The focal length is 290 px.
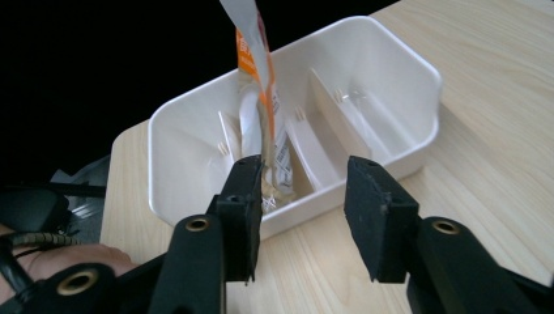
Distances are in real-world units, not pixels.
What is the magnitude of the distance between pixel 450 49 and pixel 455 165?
0.556 feet

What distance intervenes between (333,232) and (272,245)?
0.058 m

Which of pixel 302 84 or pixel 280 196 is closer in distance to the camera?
pixel 280 196

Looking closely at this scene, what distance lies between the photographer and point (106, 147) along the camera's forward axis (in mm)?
1191

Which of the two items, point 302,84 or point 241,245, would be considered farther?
point 302,84

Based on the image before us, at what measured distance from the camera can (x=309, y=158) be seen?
30.5cm

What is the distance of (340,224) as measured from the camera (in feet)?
0.835

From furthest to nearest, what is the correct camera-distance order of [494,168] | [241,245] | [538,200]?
[494,168] > [538,200] > [241,245]

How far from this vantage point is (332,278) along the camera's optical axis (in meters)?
0.230

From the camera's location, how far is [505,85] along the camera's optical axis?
28.6 centimetres

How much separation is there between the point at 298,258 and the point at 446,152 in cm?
16.8

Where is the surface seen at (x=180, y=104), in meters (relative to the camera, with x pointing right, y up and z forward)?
(-0.096, 0.053, 0.286)

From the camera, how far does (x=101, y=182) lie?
4.407ft

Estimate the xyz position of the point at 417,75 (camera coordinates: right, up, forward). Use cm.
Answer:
(11.1, 6.4, 22.4)

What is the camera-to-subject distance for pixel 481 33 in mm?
339

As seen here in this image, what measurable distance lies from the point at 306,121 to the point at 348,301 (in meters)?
0.195

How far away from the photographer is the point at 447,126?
0.279 m
